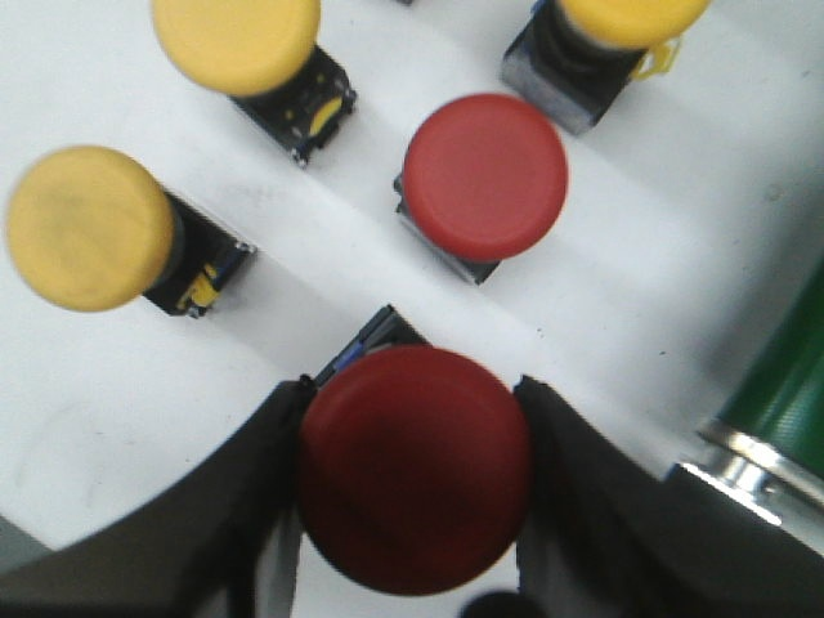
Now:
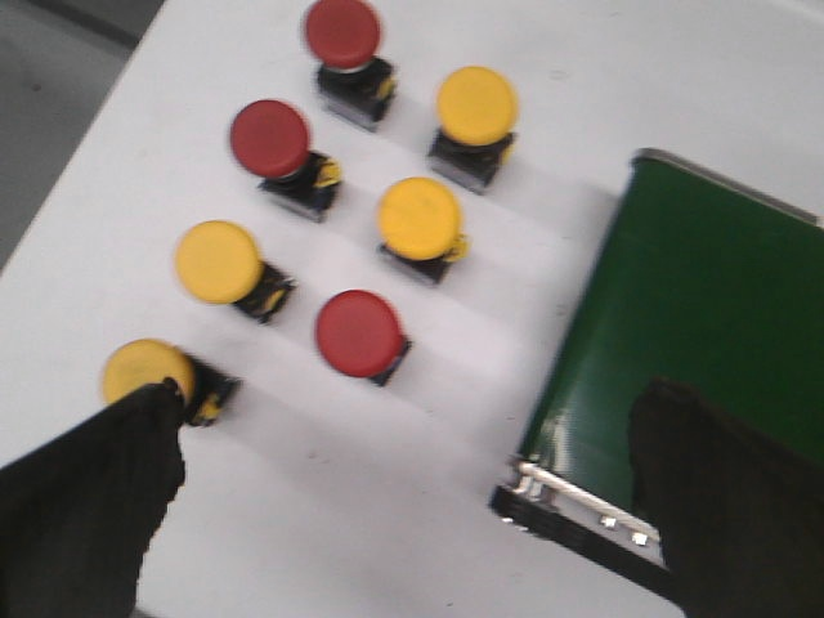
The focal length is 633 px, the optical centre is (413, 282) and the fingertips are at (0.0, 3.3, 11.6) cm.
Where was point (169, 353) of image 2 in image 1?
[136, 178]
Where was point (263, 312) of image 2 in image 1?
[304, 137]
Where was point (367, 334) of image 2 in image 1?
[507, 175]
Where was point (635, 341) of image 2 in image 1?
out of view
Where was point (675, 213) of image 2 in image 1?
out of view
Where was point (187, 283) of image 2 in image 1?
[175, 50]
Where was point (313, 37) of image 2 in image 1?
out of view
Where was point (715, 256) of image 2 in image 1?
out of view
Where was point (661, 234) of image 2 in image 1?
out of view
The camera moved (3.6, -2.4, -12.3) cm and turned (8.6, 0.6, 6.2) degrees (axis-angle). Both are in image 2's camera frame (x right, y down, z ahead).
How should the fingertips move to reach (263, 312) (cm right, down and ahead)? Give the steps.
In image 1: (304, 137)
Lens distortion: small
Corrected for the turn = (304, 137) rotated by (-8.6, -0.6, -6.2) degrees = (290, 247)
Parallax in y = 247 - 312 = -65 px
Pixels from centre = 247 - 282 = -35 px
Depth = (focal length * move down - pixels from centre * move ahead) / parallax = (633 * (-2.4) - (-35) * (-12.3)) / (-65) = (-1519.2 - 430.5) / (-65) = -1949.7 / (-65) = 30.0 cm
Right of the camera = (x - centre x) * depth / focal length = (263 - 413) * 30.0 / 633 = -7.1 cm
Down from the camera = (y - centre y) * depth / focal length = (312 - 282) * 30.0 / 633 = 1.4 cm
From the fingertips = (right, down, depth) - fingertips = (-7.1, 1.4, 30.0) - (0.0, 3.3, 11.6) = (-7.1, -1.9, 18.4) cm
Is that point where the fingertips would close? no
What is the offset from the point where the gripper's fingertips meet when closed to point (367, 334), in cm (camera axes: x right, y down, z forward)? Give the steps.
In image 1: (507, 175)
Lens distortion: small
Corrected for the turn = (507, 175) rotated by (-8.6, -0.6, -6.2) degrees = (492, 262)
Parallax in x = 492 - 367 = 125 px
Pixels from centre = 492 - 413 = 79 px
Depth = (focal length * move right - pixels from centre * move ahead) / parallax = (633 * 3.6 - 79 * (-12.3)) / 125 = (2278.8 - (-971.7)) / 125 = 3250.5 / 125 = 26.0 cm
Right of the camera = (x - centre x) * depth / focal length = (367 - 413) * 26.0 / 633 = -1.9 cm
Down from the camera = (y - centre y) * depth / focal length = (334 - 282) * 26.0 / 633 = 2.1 cm
From the fingertips = (right, down, depth) - fingertips = (-1.9, 2.1, 26.0) - (0.0, 3.3, 11.6) = (-1.9, -1.2, 14.4) cm
Is that point where the fingertips would close? no
